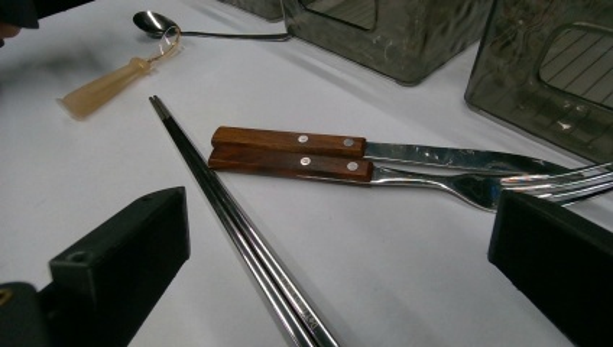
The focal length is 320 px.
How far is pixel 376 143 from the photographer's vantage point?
0.604ft

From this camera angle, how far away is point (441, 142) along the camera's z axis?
0.183 meters

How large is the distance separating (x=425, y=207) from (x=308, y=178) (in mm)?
64

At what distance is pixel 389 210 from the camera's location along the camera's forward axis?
15.9 centimetres

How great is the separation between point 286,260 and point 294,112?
0.111 meters

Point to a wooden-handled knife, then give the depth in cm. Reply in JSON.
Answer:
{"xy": [289, 140], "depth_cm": 18.9}

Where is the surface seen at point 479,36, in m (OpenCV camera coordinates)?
(0.134, -0.106, 0.242)

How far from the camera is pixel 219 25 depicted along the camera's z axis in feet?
1.114

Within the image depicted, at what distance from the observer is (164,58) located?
30.8 cm

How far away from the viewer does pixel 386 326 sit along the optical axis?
0.125m

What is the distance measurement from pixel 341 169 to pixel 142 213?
0.373ft

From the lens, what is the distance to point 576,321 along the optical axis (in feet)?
0.213

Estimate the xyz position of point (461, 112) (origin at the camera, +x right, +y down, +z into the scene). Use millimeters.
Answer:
(98, -39, 197)

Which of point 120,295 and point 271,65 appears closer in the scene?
point 120,295

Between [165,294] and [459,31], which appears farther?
[459,31]

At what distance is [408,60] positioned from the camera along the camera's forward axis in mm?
209

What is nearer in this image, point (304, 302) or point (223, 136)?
point (304, 302)

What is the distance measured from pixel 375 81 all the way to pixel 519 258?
0.578 ft
